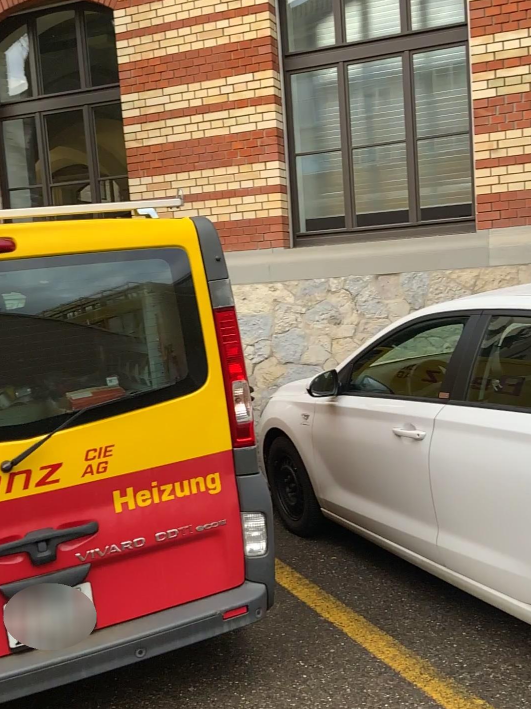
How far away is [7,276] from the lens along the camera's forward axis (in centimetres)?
274

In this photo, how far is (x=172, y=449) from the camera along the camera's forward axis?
117 inches

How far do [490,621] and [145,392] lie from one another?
1816mm

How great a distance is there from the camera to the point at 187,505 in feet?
9.88

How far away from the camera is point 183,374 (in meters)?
2.99

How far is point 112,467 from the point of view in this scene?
289 centimetres

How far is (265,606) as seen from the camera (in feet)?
12.1

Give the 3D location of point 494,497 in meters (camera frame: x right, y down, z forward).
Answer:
(0.88, 0.55, 3.09)

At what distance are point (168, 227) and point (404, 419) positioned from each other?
4.59ft

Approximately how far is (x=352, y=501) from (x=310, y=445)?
0.41 m

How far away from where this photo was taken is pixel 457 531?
3368 mm

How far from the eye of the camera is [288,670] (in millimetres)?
3237

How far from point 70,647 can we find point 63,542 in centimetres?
36

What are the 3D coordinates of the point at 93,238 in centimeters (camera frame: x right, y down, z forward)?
(-62, -42, 289)

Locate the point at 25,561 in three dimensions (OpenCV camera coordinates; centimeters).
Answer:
(-83, 71, 278)

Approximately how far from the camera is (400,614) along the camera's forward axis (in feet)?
11.9
